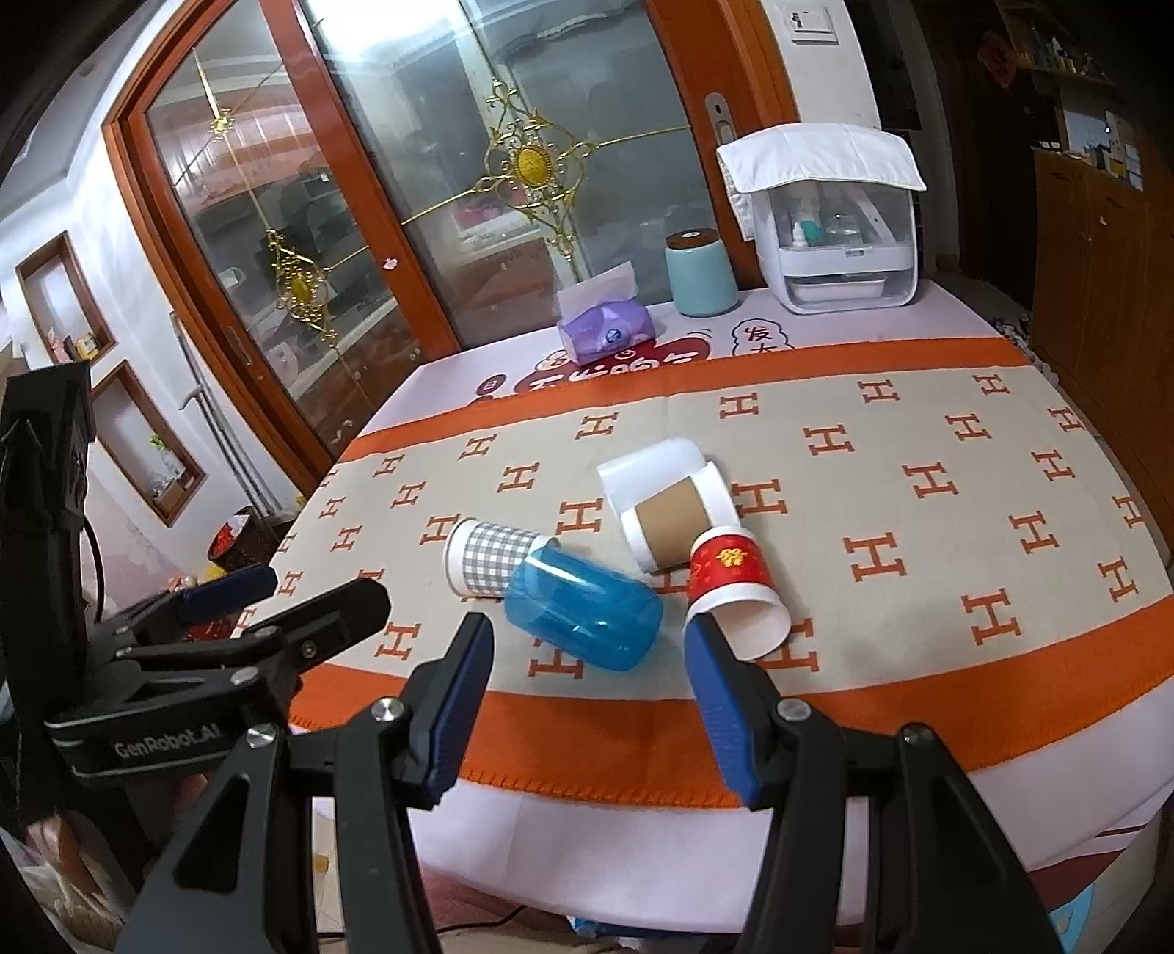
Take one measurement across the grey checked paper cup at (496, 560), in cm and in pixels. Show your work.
True span ≈ 6.2 cm
Endpoints: (489, 598), (504, 526)
Apparent span = √((504 - 489)² + (598 - 526)²) = 74 px
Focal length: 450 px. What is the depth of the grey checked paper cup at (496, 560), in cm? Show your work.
Depth = focal length · true span / apparent span = 450 · 6.2 / 74 = 37.7 cm
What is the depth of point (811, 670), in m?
0.263
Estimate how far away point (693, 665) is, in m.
0.112
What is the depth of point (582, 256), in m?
0.776
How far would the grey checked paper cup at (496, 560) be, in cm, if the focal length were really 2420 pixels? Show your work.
Depth = focal length · true span / apparent span = 2420 · 6.2 / 74 = 202.8 cm
